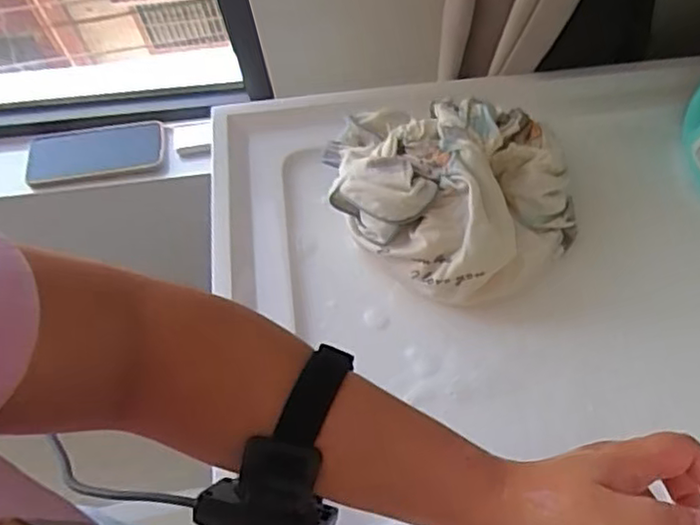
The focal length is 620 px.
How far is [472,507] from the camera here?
301 millimetres

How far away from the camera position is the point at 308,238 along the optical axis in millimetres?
550

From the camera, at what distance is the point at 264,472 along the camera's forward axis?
0.314 meters

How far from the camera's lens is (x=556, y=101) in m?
0.611

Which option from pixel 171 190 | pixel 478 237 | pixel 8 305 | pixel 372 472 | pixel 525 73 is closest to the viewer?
pixel 8 305

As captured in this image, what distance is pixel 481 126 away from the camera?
0.495 meters

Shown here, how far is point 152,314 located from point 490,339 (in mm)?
270

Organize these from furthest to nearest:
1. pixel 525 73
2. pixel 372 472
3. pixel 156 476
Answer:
pixel 156 476 → pixel 525 73 → pixel 372 472

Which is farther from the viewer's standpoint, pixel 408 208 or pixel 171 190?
pixel 171 190

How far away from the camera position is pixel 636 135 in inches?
23.39

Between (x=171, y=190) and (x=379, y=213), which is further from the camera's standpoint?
(x=171, y=190)

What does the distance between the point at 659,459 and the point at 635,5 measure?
446 mm

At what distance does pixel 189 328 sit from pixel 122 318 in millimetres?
29

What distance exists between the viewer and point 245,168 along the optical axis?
0.640 m

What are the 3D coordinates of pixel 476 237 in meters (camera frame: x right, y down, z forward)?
(0.095, -0.018, 0.451)

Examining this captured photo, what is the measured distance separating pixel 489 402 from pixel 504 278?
0.099 meters

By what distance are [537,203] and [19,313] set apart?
0.359 meters

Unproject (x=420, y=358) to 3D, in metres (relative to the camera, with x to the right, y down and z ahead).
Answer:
(0.058, 0.074, 0.488)

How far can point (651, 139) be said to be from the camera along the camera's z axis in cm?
58.8

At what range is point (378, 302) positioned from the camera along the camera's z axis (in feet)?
1.706

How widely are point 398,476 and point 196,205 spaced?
62.4 cm

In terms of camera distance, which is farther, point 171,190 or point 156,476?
point 171,190

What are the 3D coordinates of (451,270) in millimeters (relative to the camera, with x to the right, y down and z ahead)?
(79, 6, 466)
